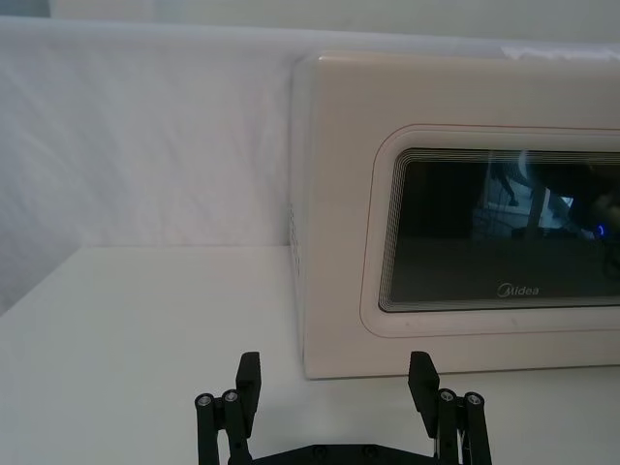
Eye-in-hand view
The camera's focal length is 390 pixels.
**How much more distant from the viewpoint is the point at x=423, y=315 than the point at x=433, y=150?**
Just about 4.6 cm.

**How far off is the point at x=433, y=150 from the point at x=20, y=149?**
It's about 51.2 cm.

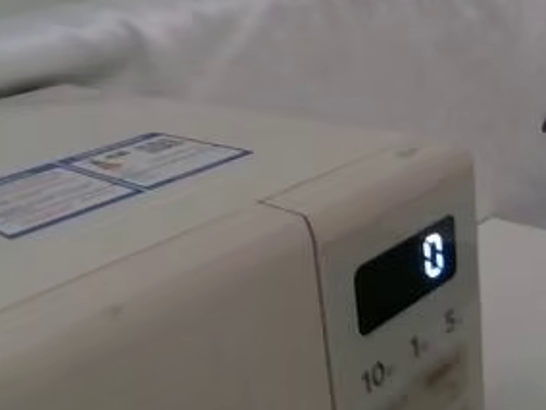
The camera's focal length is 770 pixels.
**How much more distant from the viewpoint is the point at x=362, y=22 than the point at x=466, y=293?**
Just about 35.7 cm.

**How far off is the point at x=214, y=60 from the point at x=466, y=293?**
It's about 31.8 cm.

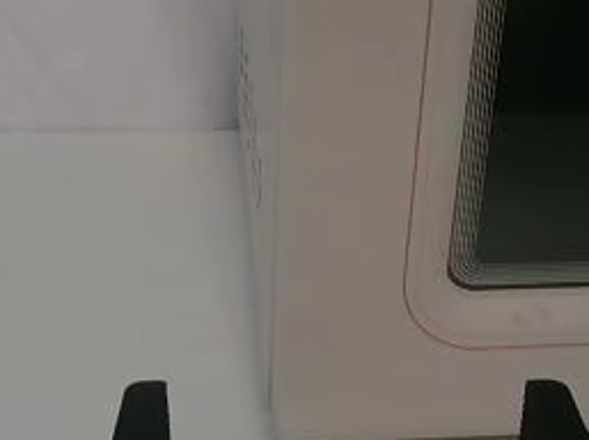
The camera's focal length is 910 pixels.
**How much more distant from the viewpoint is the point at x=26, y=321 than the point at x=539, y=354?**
Just about 8.4 cm.

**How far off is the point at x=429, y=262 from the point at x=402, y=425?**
It's about 6.4 cm.

